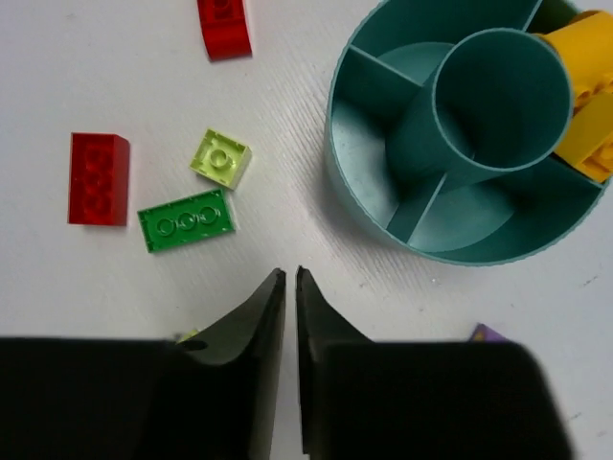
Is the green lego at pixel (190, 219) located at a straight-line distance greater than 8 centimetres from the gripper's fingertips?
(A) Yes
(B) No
(A)
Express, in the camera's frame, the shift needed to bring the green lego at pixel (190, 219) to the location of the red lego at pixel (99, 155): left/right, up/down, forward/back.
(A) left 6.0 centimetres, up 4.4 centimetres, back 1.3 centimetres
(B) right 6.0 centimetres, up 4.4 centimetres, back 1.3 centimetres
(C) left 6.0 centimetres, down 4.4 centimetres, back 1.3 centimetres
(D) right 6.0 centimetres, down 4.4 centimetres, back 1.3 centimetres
(A)
